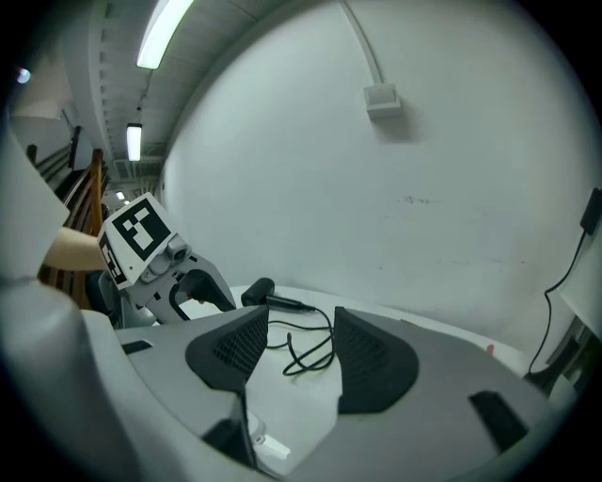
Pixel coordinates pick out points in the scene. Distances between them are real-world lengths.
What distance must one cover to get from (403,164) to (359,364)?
0.412 metres

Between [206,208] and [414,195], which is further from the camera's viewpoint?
[206,208]

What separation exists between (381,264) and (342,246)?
0.412ft

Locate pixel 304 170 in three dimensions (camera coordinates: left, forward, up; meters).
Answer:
(-0.013, 0.448, 0.226)

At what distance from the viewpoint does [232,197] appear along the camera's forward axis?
710 millimetres

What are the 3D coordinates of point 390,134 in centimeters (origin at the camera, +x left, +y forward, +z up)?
(-23.6, 28.4, 27.3)

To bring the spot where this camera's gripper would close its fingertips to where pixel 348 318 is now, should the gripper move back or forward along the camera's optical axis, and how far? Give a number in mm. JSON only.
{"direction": "back", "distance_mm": 19}

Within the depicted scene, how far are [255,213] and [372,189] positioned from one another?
19.12 inches

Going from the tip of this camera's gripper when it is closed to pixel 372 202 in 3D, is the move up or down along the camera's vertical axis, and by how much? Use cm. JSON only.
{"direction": "up", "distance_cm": 15.0}

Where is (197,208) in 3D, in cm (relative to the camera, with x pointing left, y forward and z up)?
(91.5, 108.5, 26.6)

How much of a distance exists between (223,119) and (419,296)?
126.7 cm

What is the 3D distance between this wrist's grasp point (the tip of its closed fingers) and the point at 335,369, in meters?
0.249

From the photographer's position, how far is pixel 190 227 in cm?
129.0

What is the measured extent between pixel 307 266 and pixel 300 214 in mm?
194

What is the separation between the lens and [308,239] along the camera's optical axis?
49.5 cm

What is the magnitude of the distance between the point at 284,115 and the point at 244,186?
14.37 inches

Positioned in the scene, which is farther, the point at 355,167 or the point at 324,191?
the point at 324,191

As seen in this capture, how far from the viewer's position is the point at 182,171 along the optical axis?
4.124 feet

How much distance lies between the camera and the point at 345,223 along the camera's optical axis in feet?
1.345

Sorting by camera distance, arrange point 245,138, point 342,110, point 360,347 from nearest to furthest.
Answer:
point 360,347, point 342,110, point 245,138

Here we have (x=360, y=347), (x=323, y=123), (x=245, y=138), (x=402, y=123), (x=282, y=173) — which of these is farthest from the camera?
(x=245, y=138)

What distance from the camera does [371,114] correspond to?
0.277 meters

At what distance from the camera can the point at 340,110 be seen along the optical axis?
0.334 meters

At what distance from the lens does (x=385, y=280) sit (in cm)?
37.2

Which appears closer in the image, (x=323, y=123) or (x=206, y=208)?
(x=323, y=123)

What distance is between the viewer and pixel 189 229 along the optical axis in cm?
132.8

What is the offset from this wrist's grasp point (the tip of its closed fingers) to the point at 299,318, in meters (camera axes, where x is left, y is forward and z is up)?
(-0.004, 0.273, -0.179)
